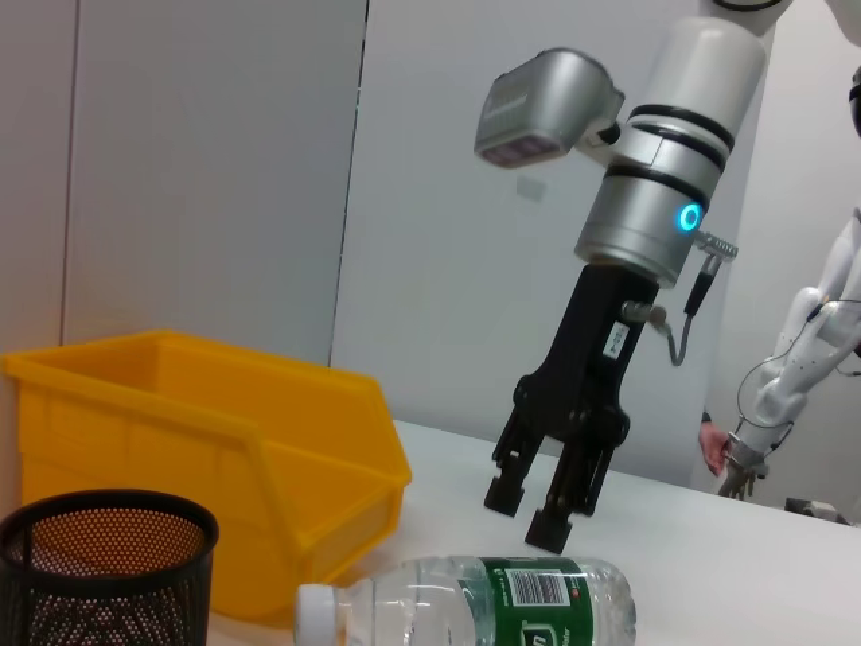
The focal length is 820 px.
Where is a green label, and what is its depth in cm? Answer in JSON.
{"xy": [542, 604], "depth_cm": 41.8}
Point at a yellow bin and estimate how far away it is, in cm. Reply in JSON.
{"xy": [285, 444], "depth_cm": 57.1}
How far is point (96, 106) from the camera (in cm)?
53.0
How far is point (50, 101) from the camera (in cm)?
49.5
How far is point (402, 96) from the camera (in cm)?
86.2
